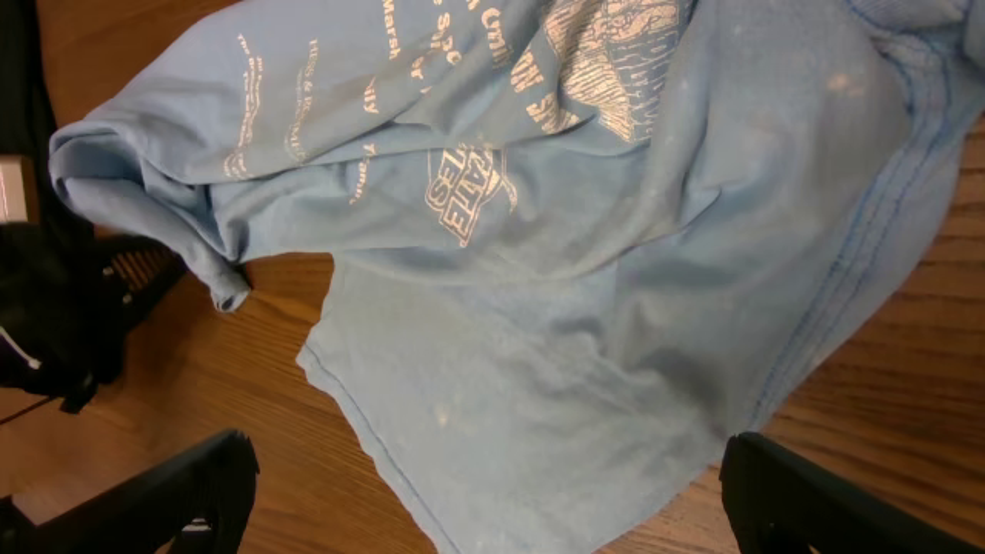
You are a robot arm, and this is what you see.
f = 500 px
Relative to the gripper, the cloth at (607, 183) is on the right.
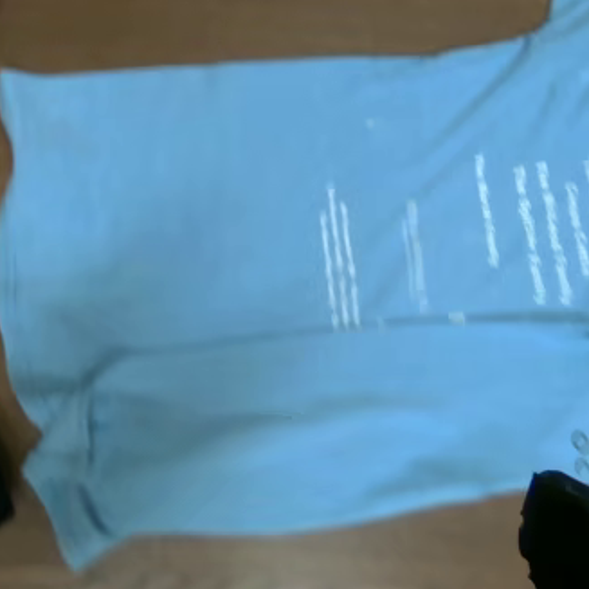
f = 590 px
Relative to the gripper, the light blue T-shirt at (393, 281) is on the right.
